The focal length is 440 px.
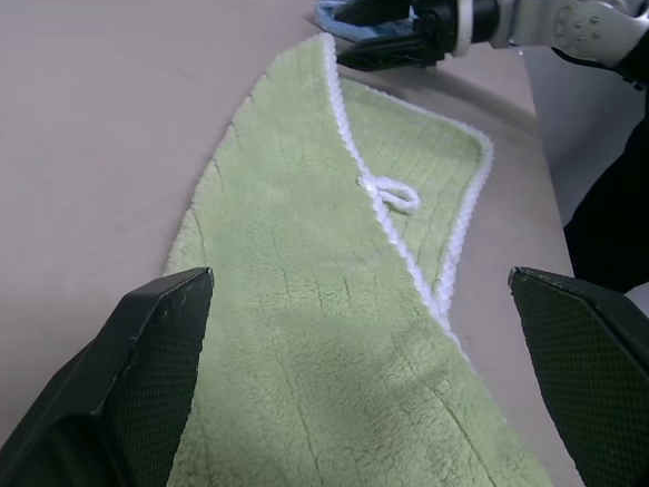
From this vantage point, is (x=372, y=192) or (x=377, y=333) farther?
(x=372, y=192)

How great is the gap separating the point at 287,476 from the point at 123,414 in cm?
8.8

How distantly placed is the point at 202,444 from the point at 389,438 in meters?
0.06

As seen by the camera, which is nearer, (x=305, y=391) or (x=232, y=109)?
(x=305, y=391)

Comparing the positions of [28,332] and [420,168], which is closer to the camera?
[28,332]

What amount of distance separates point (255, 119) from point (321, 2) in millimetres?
254

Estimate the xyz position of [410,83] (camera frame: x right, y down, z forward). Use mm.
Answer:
(82, -154, 424)

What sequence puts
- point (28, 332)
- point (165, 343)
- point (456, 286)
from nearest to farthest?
point (165, 343), point (28, 332), point (456, 286)

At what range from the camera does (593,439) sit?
7.2 cm

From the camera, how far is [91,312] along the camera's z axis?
6.06 inches

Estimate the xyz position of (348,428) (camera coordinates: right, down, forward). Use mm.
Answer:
(8, 63, 148)

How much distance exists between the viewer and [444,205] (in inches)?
11.09

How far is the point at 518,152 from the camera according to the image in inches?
15.31

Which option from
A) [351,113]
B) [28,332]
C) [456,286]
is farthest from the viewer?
[351,113]

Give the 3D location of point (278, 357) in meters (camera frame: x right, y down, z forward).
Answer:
(-0.017, 0.042, 0.161)

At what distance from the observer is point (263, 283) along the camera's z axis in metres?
0.18

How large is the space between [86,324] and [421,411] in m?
0.12

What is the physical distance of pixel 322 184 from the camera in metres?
0.25

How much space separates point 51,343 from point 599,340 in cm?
15.2

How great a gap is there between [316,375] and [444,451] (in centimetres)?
5.1

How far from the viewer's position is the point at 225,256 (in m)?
0.19

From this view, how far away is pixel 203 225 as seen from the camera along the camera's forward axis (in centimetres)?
20.1

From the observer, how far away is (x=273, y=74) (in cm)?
33.3
